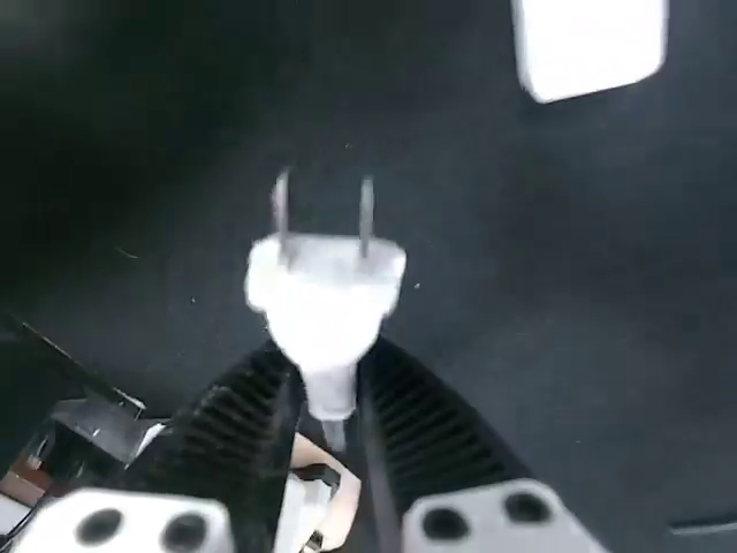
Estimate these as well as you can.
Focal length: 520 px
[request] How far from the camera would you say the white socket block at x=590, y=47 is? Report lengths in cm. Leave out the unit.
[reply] 13.2
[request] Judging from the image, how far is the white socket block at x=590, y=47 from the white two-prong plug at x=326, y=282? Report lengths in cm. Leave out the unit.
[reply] 8.9
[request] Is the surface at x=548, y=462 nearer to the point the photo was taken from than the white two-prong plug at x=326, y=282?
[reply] nope
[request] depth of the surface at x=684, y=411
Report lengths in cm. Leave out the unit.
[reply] 22.4
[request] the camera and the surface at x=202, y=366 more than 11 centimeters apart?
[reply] yep
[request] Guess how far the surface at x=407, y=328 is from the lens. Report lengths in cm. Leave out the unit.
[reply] 21.1
